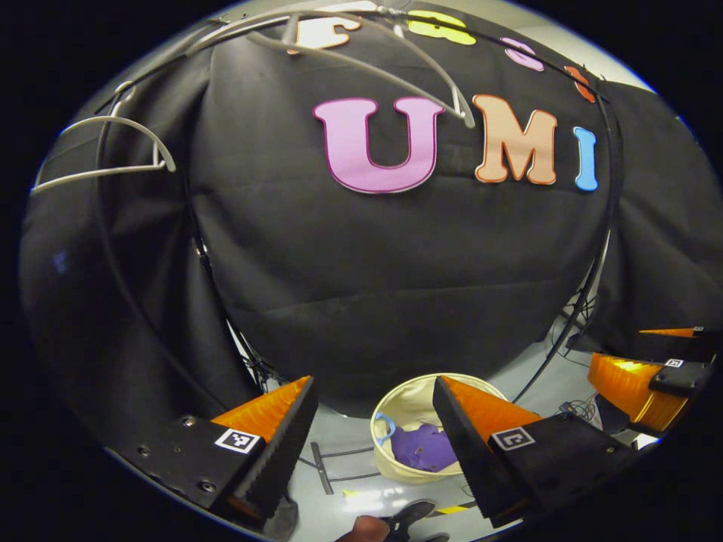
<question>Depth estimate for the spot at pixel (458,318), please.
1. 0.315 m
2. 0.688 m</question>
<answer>2.</answer>
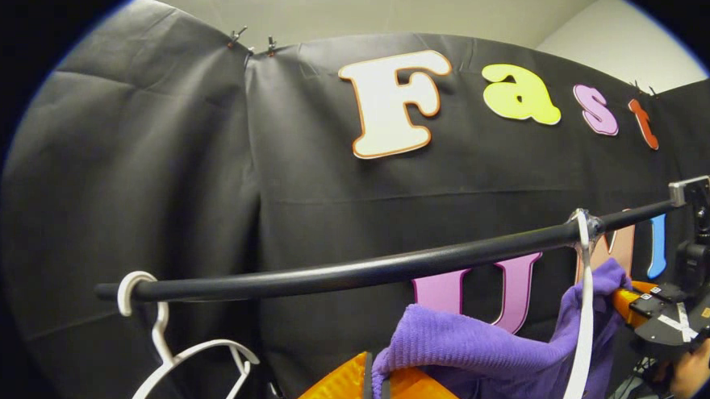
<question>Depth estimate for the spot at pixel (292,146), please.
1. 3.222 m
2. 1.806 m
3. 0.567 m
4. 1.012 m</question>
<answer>3.</answer>
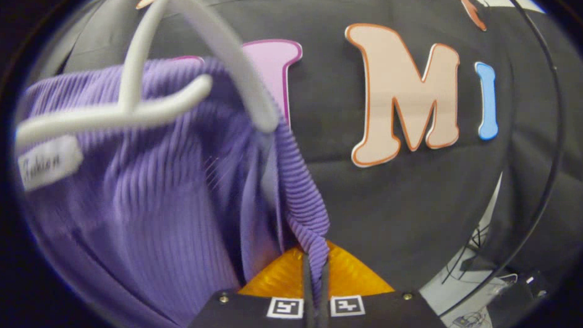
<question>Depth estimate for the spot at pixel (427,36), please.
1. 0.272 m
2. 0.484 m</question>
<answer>1.</answer>
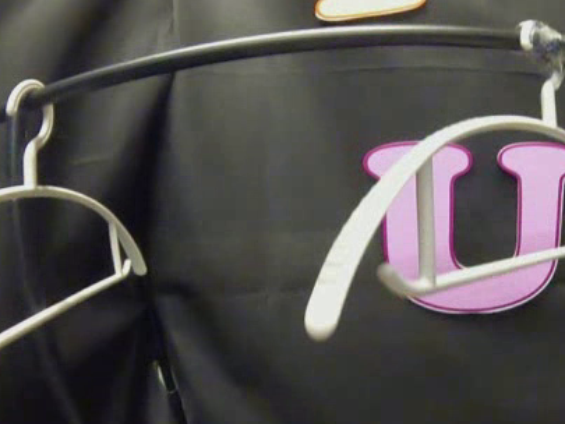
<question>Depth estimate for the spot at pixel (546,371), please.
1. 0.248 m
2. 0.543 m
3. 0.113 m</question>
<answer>2.</answer>
